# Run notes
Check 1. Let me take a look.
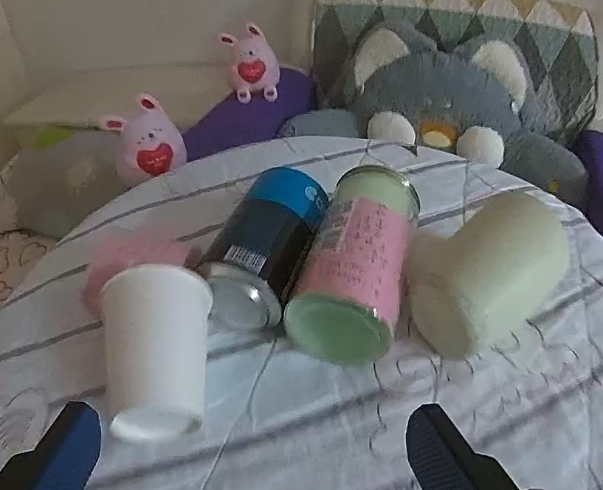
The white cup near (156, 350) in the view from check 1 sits 22.6 cm from the camera.
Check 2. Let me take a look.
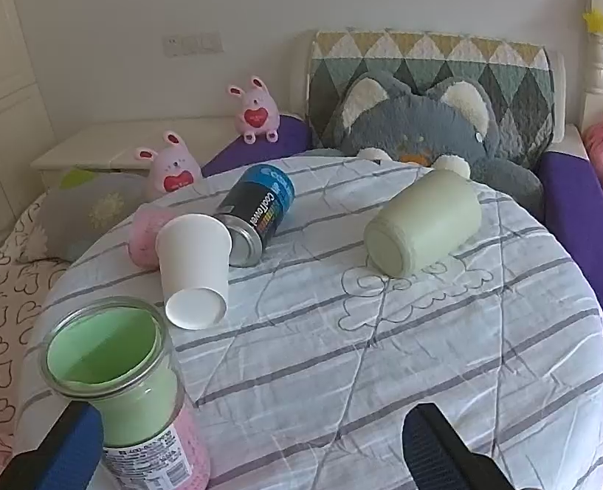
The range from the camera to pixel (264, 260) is 45.1 cm.
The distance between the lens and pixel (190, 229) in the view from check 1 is 37.8 cm.
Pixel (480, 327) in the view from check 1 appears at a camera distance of 23.8 cm.
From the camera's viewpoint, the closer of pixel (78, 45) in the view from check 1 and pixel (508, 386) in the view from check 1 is pixel (508, 386) in the view from check 1.
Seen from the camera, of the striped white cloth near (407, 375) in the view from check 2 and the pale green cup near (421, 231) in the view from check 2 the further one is the pale green cup.
